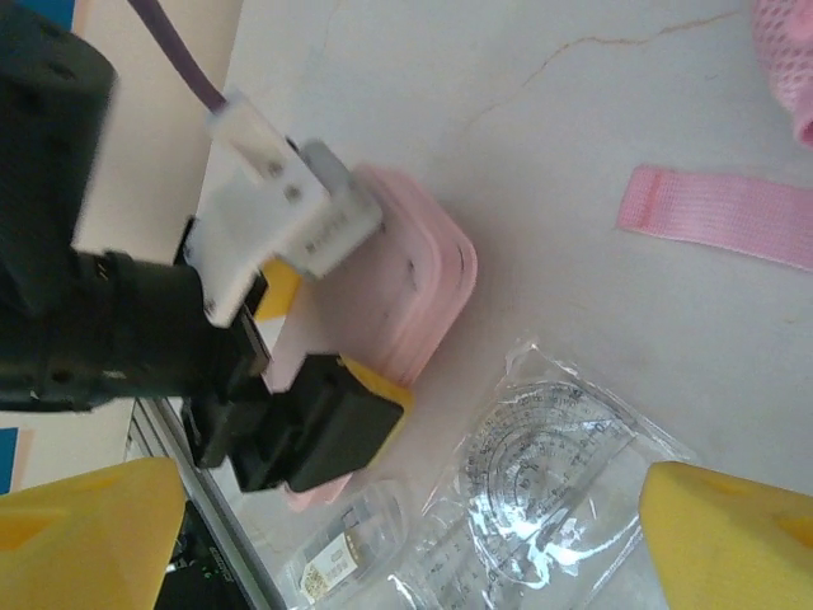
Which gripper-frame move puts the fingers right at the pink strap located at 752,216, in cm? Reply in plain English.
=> I can touch the pink strap located at 752,216 with my fingertips by moving 12.0 cm right, 2.2 cm up and 10.1 cm forward.
